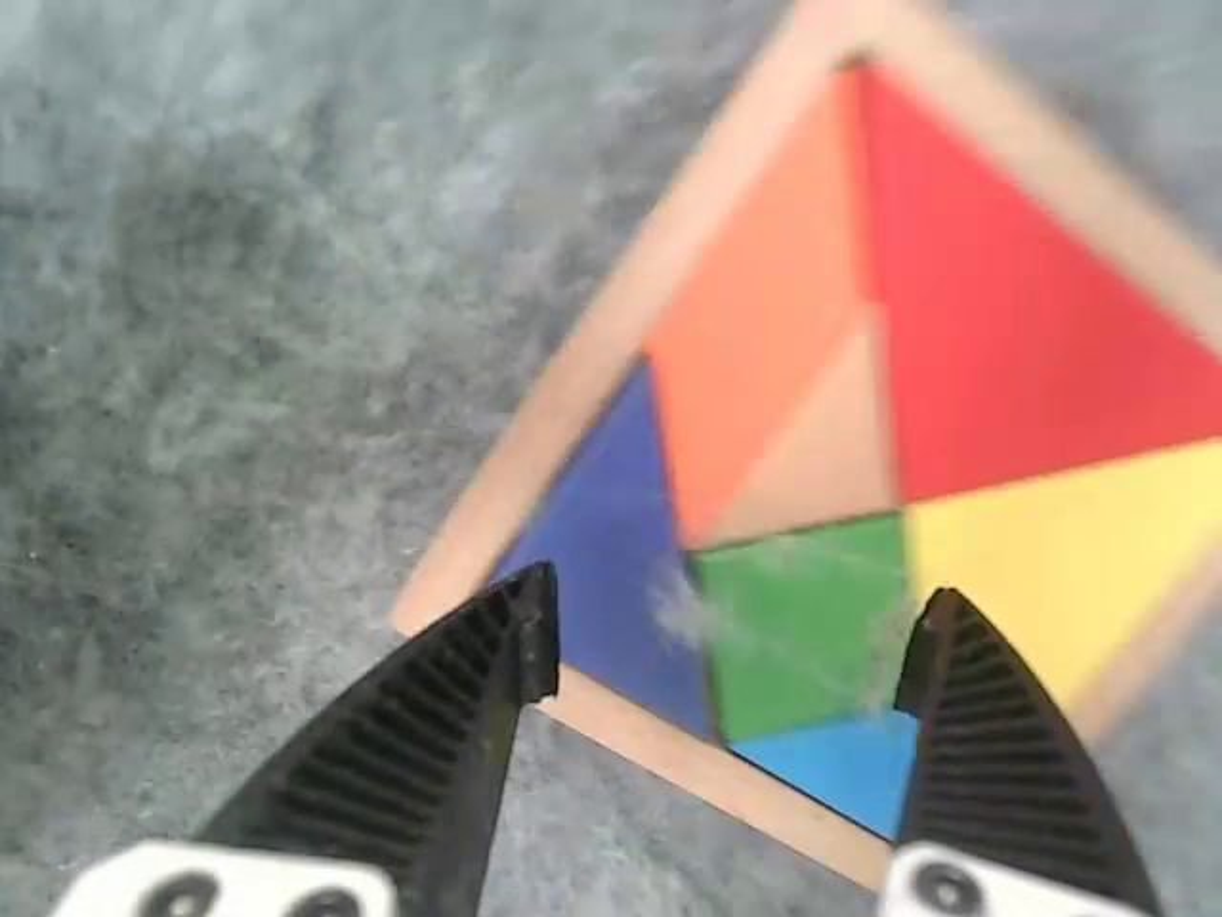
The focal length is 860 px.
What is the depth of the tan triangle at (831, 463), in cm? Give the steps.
Real span ≈ 2.3 cm
Opposite edges: (785, 430), (892, 507)
Span in the image = √((892 - 785)² + (507 - 430)²) = 132 px
Depth = focal length × real span / span in the image = 860 × 2.3 / 132 = 15.0 cm
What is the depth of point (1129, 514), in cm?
15.1
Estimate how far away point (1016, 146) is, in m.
0.136
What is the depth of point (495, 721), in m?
0.102
